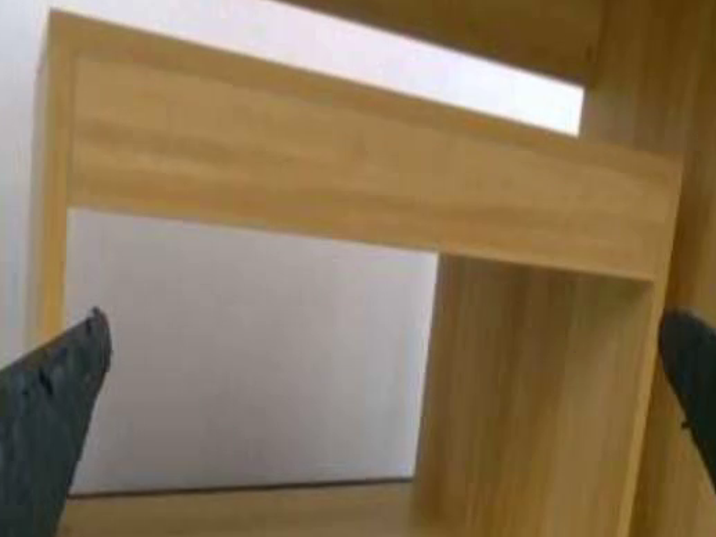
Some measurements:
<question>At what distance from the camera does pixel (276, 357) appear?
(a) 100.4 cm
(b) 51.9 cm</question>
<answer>a</answer>
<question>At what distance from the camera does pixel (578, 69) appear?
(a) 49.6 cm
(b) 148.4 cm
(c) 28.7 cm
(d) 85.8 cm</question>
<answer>d</answer>
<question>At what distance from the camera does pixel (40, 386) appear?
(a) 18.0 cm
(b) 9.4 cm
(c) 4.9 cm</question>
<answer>b</answer>
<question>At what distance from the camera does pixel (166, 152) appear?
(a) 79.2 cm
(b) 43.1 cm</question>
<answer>b</answer>
